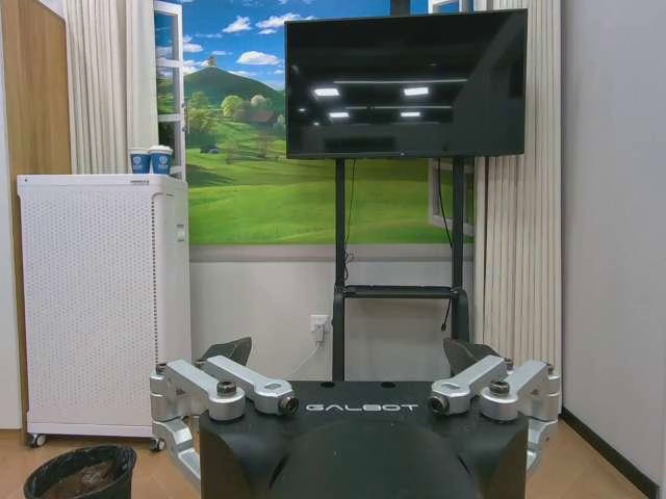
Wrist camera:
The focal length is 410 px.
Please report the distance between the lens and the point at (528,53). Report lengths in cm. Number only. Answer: 172.1
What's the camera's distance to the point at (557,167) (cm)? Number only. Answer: 172.1
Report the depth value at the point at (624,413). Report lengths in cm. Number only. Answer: 141.6
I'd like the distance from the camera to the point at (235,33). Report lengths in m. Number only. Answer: 1.916
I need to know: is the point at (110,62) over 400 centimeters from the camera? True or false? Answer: False.
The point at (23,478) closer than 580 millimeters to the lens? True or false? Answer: False.
